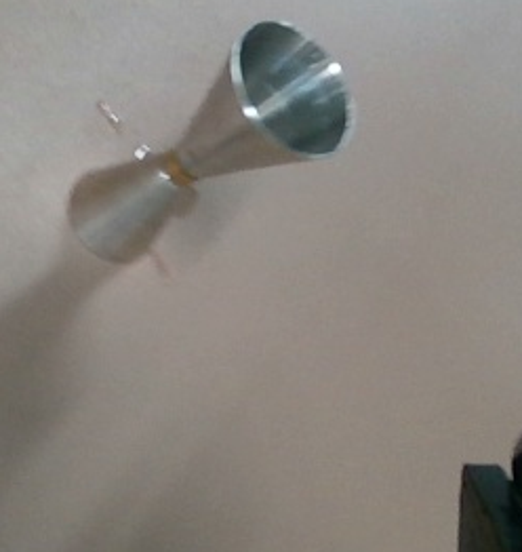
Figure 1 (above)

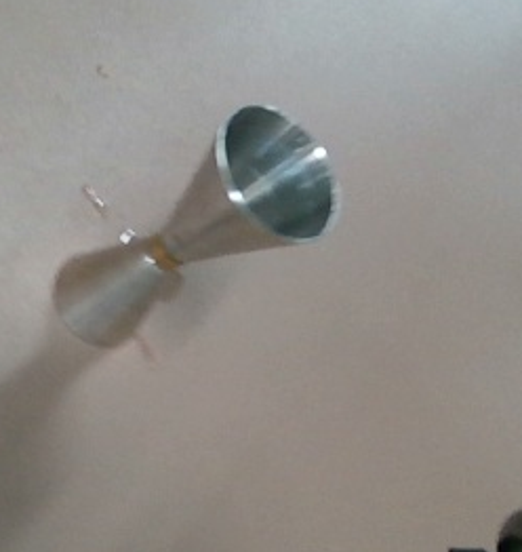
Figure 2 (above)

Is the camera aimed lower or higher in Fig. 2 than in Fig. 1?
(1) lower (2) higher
(2) higher
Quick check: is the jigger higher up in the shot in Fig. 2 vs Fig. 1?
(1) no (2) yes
(1) no
